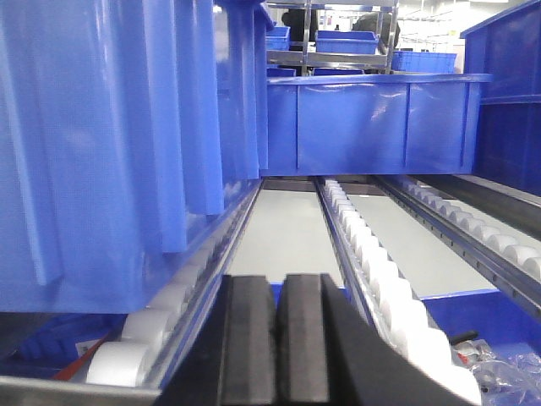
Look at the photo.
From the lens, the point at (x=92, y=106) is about 0.183 meters away.
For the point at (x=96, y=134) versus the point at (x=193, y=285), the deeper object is the point at (x=193, y=285).
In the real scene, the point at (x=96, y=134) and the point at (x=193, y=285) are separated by 0.162 meters, point to point.
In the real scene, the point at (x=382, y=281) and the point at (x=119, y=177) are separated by 0.219 meters, point to point.
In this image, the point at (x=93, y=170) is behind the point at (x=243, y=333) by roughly 0.106 meters.
